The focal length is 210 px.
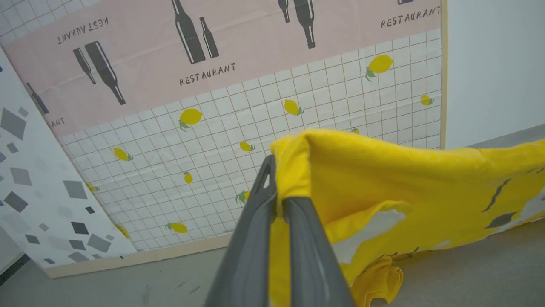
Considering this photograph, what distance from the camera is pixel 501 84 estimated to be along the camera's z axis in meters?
0.789

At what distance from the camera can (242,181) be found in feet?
2.370

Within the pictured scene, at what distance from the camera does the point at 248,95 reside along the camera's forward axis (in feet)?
2.007

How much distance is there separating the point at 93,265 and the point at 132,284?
0.804 ft

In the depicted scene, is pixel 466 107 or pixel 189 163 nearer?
pixel 189 163

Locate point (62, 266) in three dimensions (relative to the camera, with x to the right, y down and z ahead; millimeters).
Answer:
(-948, 552, 875)

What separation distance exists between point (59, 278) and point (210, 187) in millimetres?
932

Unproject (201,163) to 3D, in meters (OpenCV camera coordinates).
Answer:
(-0.234, 0.061, 0.692)

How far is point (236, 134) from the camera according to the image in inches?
25.83

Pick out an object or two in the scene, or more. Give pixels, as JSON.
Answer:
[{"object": "garment", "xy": [409, 183]}]

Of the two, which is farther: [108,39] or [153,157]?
[153,157]

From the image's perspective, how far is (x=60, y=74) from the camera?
568 mm

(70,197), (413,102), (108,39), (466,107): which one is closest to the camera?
(108,39)

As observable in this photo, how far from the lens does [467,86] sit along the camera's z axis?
0.789 m

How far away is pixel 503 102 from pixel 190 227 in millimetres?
1386

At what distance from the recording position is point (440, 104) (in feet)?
2.078

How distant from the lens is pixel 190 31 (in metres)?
0.544

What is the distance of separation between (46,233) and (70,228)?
0.408ft
